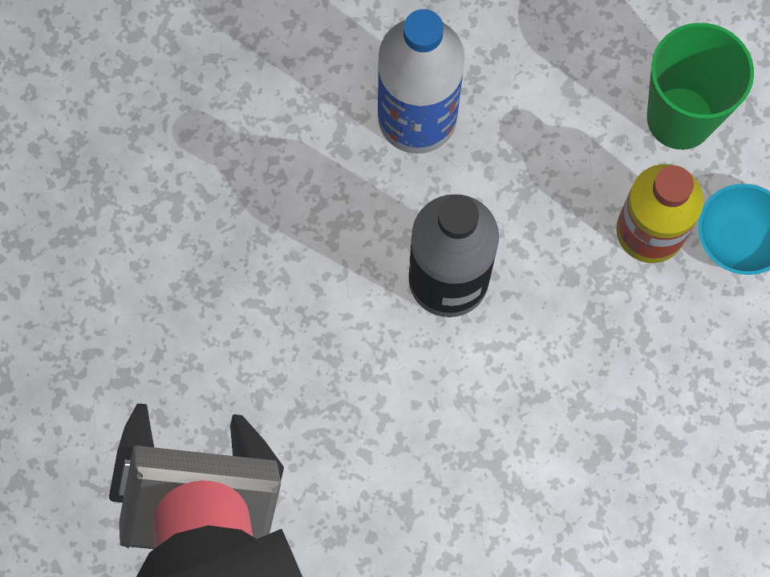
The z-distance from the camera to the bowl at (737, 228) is 1.50 meters.
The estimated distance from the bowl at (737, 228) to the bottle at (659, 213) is 0.13 meters.
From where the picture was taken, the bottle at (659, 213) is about 1.41 meters away.
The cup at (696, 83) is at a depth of 1.52 meters.
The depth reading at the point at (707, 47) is 1.47 meters.
